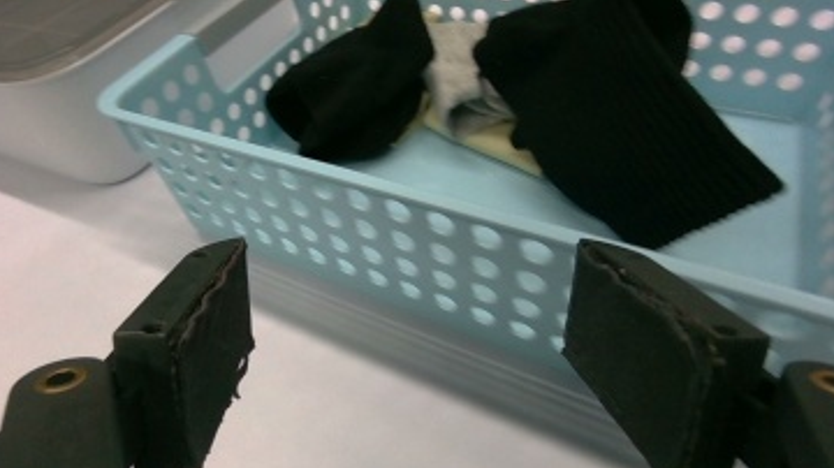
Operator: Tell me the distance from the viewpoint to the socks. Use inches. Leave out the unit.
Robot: 10.5
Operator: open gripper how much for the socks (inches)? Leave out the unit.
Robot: 3.6
